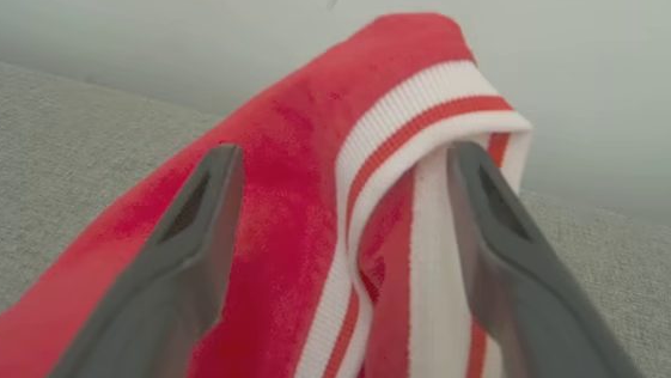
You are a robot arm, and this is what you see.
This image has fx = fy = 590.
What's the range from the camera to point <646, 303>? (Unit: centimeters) 22.7 cm
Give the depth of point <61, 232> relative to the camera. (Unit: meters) 0.243 m
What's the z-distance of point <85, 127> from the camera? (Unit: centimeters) 29.7 cm
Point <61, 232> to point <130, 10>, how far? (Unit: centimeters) 24.4 cm
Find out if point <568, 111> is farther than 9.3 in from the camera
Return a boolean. true
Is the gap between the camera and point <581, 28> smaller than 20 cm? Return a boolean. false
